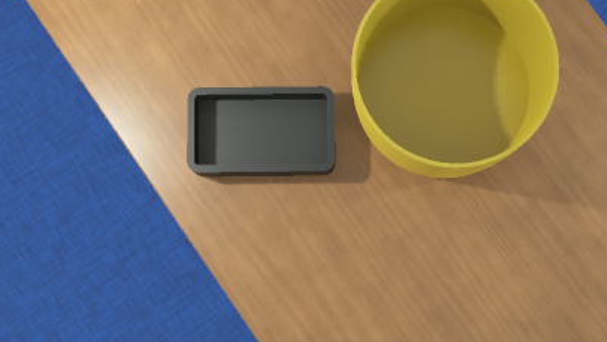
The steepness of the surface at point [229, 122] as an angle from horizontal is 0°.
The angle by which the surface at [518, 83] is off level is 0°.
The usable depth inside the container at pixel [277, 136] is 30 millimetres.
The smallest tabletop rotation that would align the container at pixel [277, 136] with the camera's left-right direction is 0°.
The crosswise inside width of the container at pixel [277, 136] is 80 millimetres.
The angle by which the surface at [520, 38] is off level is 85°.
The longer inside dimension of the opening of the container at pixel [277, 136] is 149 millimetres.
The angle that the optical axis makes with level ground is 82°.
